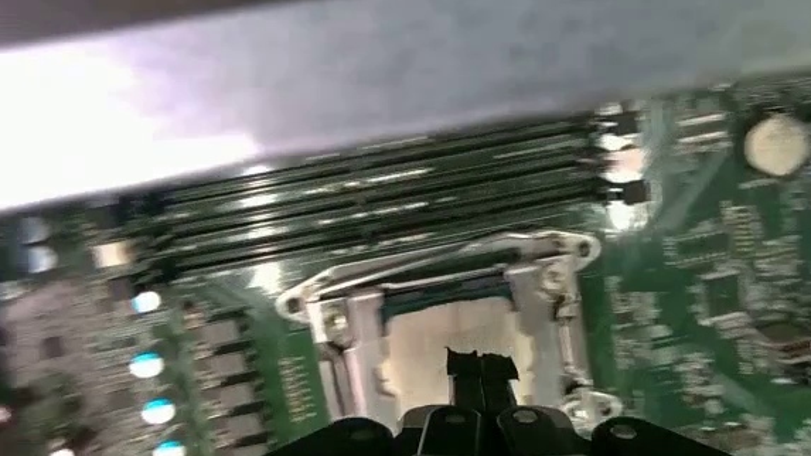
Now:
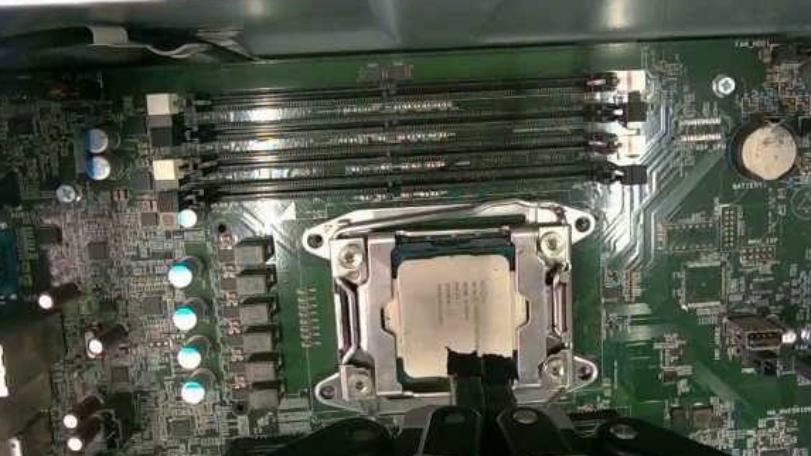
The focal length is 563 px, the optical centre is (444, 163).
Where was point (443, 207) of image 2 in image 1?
[430, 250]
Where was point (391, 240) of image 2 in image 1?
[377, 294]
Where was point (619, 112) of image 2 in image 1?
[609, 124]
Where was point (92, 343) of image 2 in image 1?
[59, 451]
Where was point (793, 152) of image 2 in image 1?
[802, 141]
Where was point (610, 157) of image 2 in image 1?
[606, 175]
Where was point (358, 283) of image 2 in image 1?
[346, 346]
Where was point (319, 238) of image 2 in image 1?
[296, 302]
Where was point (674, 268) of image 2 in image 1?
[688, 282]
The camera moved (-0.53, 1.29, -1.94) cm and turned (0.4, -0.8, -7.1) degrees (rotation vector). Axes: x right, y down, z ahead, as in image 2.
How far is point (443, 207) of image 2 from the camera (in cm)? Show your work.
In image 1: (430, 250)
Lens distortion: small
Without the rotation = (430, 250) rotated by (-0.4, 0.8, 7.1) degrees = (427, 252)
Parallax in y = 252 - 207 = 45 px
Pixels from centre = 252 - 163 = 89 px
Depth = (focal length * move down - pixels from centre * move ahead) / parallax = (563 * 1.29 - 89 * (-1.94)) / 45 = (726.27 - (-172.66)) / 45 = 898.93 / 45 = 20.0 cm
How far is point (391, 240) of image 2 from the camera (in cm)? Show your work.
In image 1: (377, 294)
Lens distortion: small
Without the rotation = (377, 294) rotated by (-0.4, 0.8, 7.1) degrees = (369, 289)
Parallax in y = 289 - 240 = 49 px
Pixels from centre = 289 - 163 = 126 px
Depth = (focal length * move down - pixels from centre * move ahead) / parallax = (563 * 1.29 - 126 * (-1.94)) / 49 = (726.27 - (-244.44)) / 49 = 970.71 / 49 = 19.8 cm
